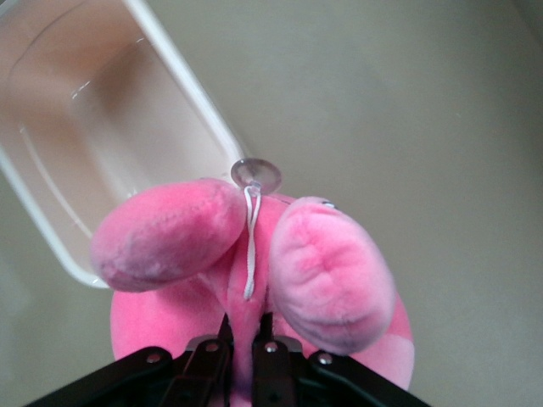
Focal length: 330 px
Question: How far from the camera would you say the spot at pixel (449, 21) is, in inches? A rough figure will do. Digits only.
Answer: 16

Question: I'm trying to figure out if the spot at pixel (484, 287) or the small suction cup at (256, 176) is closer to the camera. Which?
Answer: small suction cup at (256, 176)

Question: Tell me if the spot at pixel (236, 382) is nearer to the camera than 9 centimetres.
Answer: no

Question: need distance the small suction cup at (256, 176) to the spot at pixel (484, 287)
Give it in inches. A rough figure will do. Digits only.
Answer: 16

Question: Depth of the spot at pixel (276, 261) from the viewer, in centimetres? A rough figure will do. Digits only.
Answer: 14

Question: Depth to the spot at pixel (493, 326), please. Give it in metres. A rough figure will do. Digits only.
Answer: 0.43

